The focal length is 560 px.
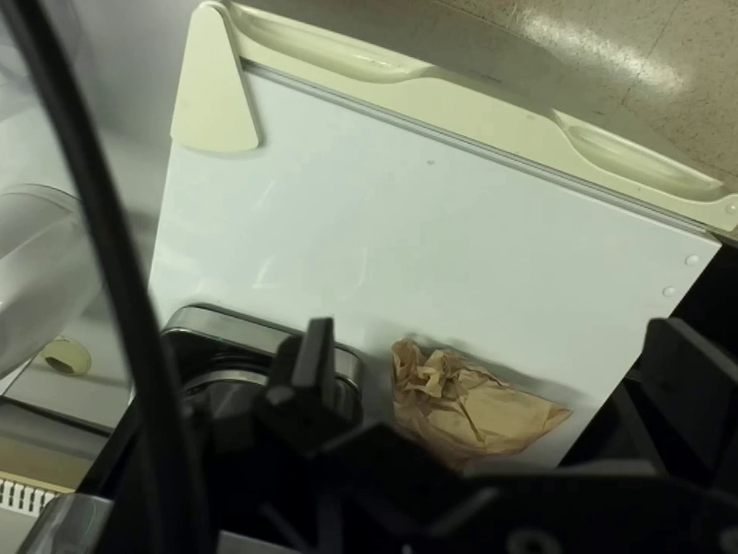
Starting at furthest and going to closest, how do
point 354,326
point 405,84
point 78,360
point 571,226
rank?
1. point 78,360
2. point 354,326
3. point 571,226
4. point 405,84

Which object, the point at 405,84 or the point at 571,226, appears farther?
the point at 571,226

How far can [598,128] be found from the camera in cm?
41.3

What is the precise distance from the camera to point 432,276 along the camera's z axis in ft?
1.62

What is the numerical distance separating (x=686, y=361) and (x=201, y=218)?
0.42 m

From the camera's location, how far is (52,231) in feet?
1.93

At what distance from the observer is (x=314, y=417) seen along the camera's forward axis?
110 mm

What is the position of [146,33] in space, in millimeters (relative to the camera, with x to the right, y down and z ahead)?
(-203, -222, 522)

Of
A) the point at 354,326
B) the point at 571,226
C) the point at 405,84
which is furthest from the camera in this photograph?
the point at 354,326

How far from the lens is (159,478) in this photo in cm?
8.8

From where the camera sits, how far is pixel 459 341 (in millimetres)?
522

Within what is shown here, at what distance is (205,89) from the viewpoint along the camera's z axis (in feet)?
1.36

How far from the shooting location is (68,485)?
0.70 meters

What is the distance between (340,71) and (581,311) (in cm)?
28.7

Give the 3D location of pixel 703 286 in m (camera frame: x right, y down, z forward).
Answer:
(0.681, 0.020, 1.131)

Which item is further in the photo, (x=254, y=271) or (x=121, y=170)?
(x=121, y=170)

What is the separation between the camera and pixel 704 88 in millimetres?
1183

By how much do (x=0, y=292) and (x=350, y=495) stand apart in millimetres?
550

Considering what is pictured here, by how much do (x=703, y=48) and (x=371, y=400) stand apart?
1.08m

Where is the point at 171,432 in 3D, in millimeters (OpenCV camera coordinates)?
(-30, 24, 88)

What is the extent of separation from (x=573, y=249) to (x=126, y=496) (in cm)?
43.2

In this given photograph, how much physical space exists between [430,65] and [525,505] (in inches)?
14.67

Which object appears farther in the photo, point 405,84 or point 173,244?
point 173,244
